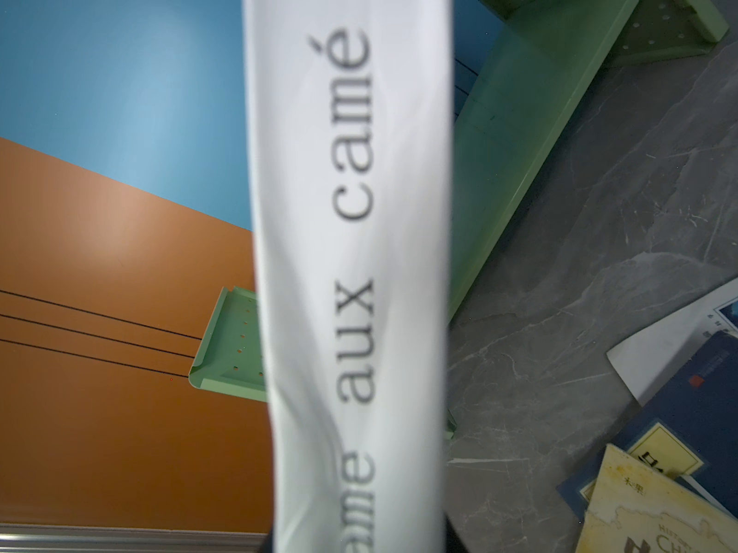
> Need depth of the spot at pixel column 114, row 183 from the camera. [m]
around 0.450 m
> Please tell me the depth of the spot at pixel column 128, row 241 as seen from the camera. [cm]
around 47.5 cm
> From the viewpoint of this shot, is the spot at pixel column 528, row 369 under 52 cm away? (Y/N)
Y
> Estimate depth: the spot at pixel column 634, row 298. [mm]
around 306 mm
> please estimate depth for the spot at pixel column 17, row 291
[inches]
around 17.7 in
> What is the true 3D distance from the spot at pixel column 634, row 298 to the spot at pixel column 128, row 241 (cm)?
around 65.9 cm
